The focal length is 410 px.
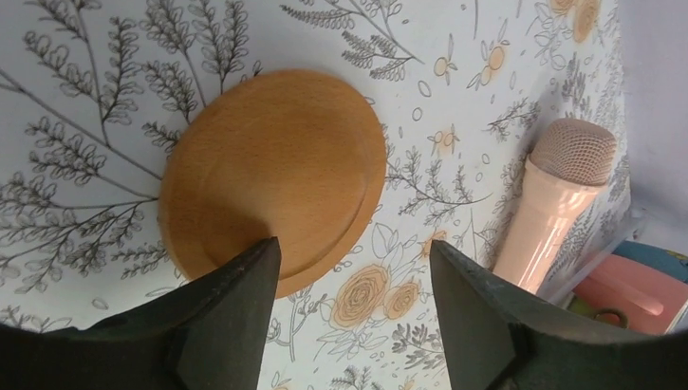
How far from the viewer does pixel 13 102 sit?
9.5 cm

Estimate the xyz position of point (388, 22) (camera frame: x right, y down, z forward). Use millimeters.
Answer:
(17, -64, 150)

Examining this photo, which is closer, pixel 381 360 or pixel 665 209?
pixel 381 360

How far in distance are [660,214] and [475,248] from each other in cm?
43.4

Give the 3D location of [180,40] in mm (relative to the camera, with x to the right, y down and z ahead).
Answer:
(-44, -41, 110)

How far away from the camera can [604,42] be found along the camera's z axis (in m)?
0.268

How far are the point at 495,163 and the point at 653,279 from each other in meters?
0.328

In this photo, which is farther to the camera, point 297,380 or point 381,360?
point 381,360

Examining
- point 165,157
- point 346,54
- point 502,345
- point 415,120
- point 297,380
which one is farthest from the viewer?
point 297,380

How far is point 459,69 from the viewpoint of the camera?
187 mm

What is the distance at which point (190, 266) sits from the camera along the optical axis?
137 mm

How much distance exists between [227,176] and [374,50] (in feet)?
0.233

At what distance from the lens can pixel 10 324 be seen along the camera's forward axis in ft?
0.380

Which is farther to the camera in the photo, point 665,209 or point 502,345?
point 665,209

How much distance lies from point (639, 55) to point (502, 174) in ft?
0.535

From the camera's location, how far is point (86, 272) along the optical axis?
12.1 centimetres

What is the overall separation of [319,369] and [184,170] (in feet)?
0.477

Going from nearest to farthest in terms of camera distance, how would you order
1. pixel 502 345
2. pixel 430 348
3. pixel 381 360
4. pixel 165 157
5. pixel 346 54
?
pixel 502 345 → pixel 165 157 → pixel 346 54 → pixel 381 360 → pixel 430 348

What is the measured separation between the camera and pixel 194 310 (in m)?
0.081

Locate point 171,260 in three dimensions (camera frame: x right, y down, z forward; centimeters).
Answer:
(-5.7, 2.2, 13.7)

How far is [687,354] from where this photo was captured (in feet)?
0.120

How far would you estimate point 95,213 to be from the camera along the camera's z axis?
0.116m

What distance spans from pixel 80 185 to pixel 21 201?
1.3 cm
